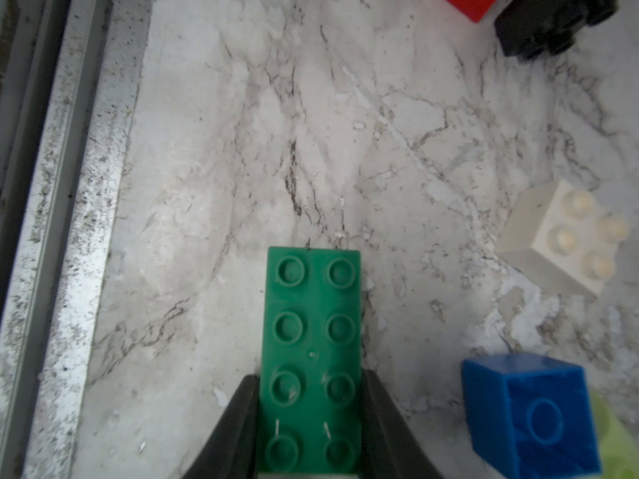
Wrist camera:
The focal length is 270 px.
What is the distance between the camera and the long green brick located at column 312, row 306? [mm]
87 millimeters
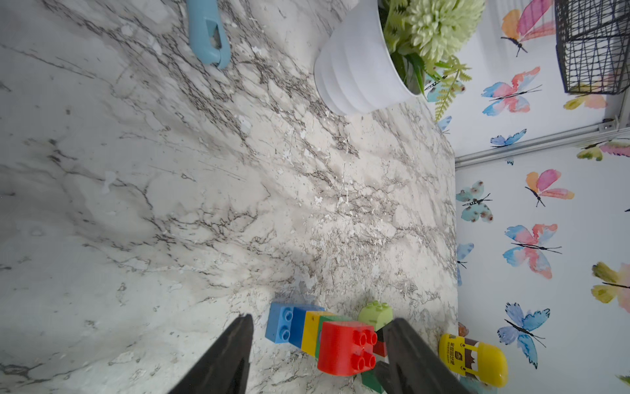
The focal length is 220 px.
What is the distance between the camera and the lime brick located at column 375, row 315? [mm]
318 millimeters
